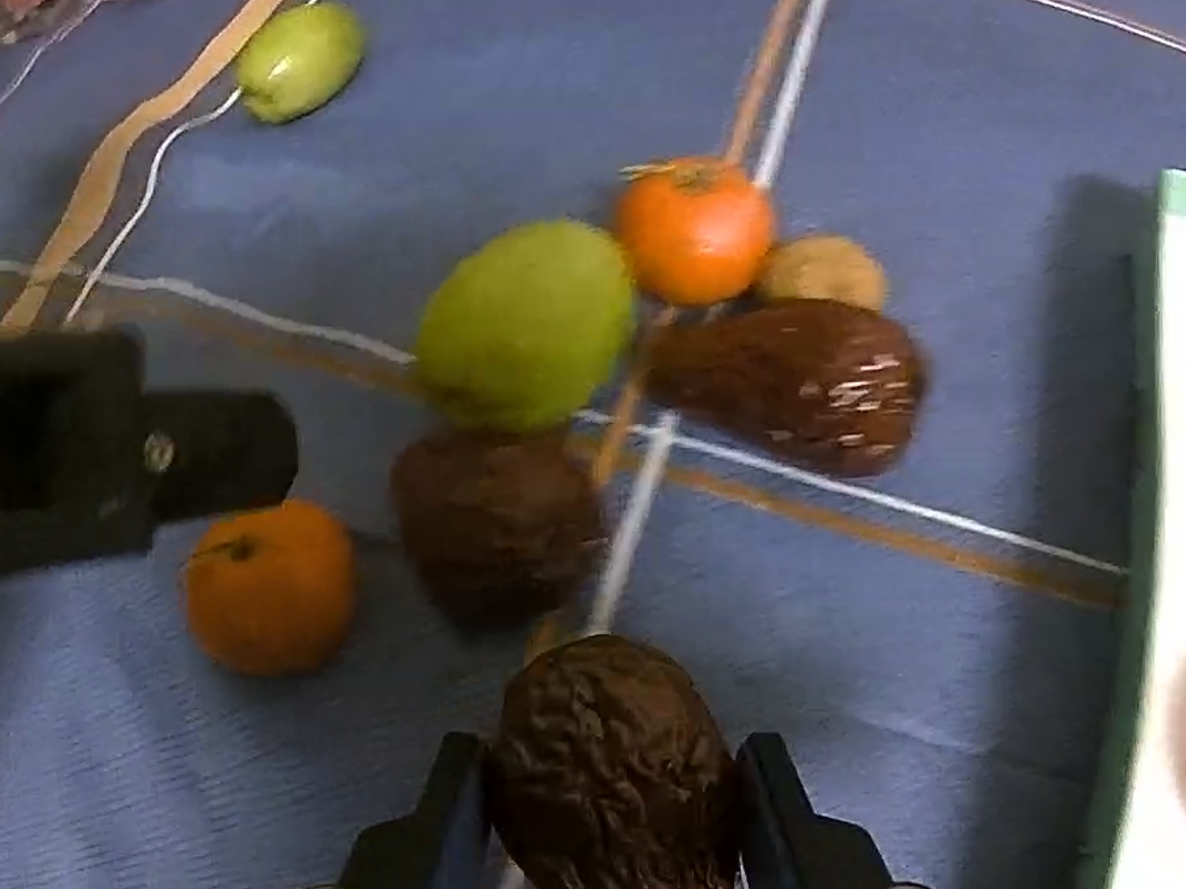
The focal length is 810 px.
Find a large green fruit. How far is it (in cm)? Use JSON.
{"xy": [531, 319], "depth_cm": 14.5}
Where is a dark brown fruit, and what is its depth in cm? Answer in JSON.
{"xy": [611, 787], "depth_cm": 10.4}
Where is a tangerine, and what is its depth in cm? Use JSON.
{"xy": [268, 579], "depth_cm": 13.9}
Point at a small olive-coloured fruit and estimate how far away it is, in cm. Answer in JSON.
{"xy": [305, 53], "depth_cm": 21.2}
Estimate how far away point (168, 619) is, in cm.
16.5
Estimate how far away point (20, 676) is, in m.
0.165
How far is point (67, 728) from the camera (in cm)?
15.8
